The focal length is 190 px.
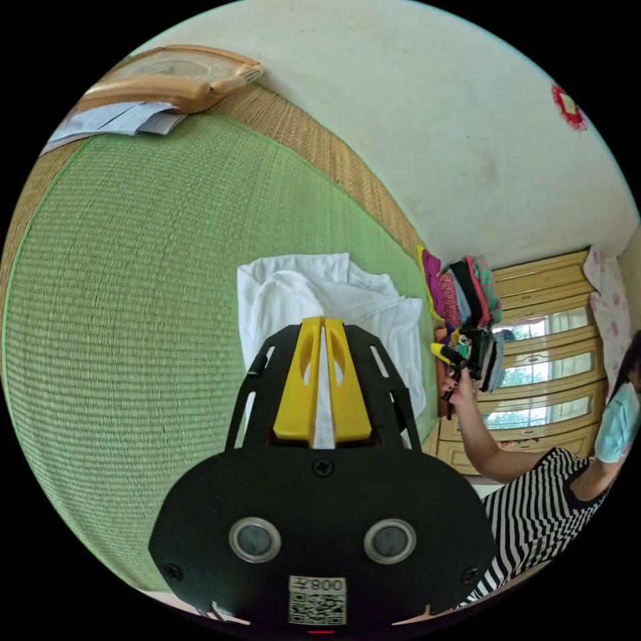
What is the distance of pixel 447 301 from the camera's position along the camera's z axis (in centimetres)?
111.4

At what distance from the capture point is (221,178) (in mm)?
187

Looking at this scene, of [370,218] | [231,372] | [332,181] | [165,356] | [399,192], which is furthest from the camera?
[399,192]

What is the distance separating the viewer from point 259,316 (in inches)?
7.94

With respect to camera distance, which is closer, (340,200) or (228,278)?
(228,278)

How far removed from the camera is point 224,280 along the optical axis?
0.625 feet

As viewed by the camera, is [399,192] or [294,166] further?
[399,192]

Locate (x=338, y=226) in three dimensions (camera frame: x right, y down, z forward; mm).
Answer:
(32, -211, 360)

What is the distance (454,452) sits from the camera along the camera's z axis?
4.193 feet

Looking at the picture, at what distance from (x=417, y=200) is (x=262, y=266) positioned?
35.50 inches

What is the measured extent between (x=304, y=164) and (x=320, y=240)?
0.636 feet

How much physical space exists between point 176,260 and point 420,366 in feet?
2.141

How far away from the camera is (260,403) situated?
0.232 ft

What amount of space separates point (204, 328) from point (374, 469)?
0.622ft

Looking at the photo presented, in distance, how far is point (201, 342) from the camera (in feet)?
0.545

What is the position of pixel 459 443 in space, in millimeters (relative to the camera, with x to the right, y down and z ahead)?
(1236, 1051, 1256)

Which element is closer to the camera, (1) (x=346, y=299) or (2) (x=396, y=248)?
(1) (x=346, y=299)

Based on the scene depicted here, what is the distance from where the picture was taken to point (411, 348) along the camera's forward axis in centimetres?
52.0

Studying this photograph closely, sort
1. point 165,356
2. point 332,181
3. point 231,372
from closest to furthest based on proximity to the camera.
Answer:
1. point 165,356
2. point 231,372
3. point 332,181

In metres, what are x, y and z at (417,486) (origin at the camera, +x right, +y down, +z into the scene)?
(0.028, 0.047, 0.040)

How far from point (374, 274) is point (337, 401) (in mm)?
407

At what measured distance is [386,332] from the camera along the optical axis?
1.393 ft

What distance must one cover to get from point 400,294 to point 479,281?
98.7 centimetres
